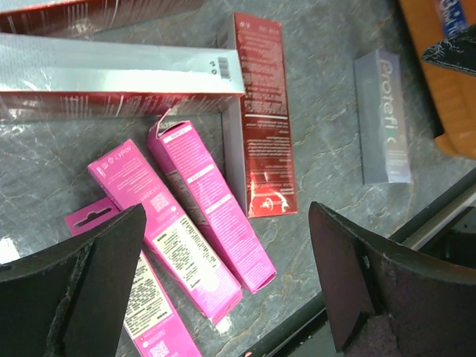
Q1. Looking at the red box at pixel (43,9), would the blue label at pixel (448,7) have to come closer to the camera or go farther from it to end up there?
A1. closer

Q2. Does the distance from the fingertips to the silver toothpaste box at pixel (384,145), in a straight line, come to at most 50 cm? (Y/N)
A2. Y

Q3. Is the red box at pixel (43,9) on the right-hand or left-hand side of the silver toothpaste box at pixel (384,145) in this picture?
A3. left

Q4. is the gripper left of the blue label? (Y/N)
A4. Y

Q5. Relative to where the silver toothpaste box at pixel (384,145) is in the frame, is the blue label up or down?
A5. up

